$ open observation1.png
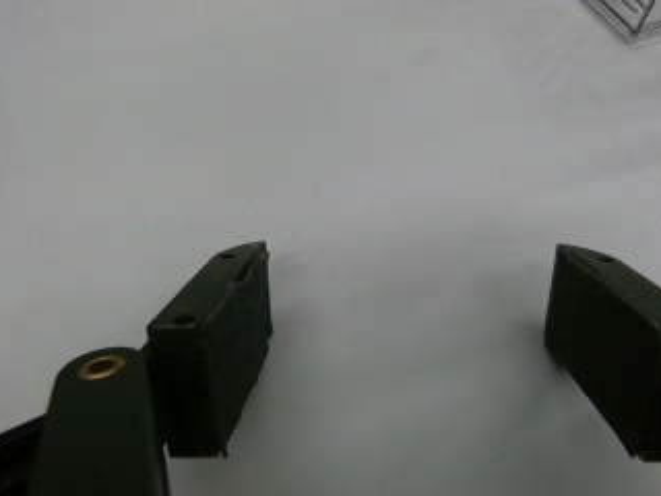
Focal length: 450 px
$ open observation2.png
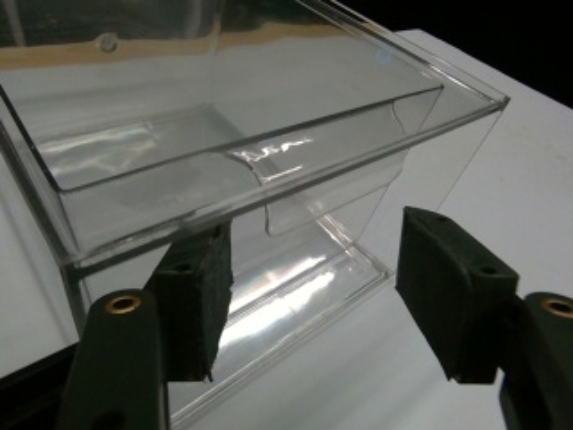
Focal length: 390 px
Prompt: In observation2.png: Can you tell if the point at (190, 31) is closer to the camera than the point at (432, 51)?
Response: yes

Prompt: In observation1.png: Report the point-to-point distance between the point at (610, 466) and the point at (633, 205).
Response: 7.5 centimeters

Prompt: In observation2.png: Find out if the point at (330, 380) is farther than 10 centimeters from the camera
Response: yes

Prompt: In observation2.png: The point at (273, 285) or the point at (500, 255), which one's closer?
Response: the point at (273, 285)

